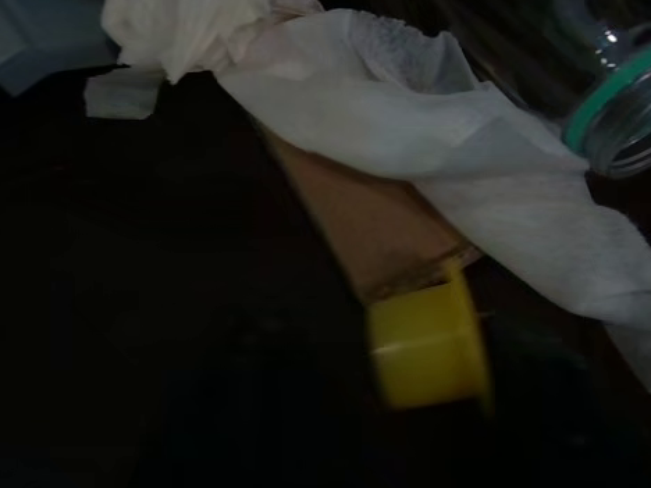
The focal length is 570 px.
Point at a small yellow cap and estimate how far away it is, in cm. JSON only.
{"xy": [429, 344], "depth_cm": 9.2}
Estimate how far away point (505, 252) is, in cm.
13.5
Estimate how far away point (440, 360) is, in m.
0.092
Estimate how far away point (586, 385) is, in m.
0.074
